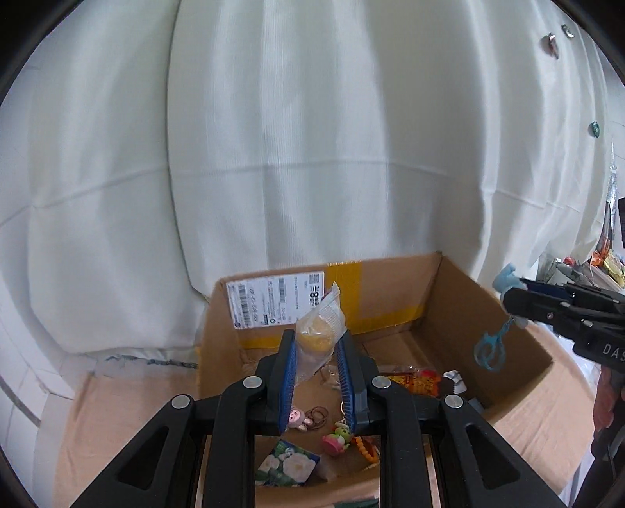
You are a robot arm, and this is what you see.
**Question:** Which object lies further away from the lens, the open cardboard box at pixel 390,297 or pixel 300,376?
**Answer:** the open cardboard box at pixel 390,297

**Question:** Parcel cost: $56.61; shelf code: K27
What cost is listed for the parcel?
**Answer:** The parcel cost is listed as $56.61.

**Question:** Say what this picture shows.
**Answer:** A gripper holds a clear plastic bag above an open cardboard box of small items, with white fabric hanging behind it and a second gripper device at the right.

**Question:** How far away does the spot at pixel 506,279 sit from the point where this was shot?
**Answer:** It's about 138mm away.

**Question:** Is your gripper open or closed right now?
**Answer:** Partly closed, around a plastic bag

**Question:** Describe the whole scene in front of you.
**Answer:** An open cardboard box sits on a peach-coloured cloth, with a few small toys and colourful packets inside it. My gripper is over the box with a clear plastic bag holding something yellowish between its fingers. White fabric hangs behind the box, and another black gripper device held by a hand is at the right.

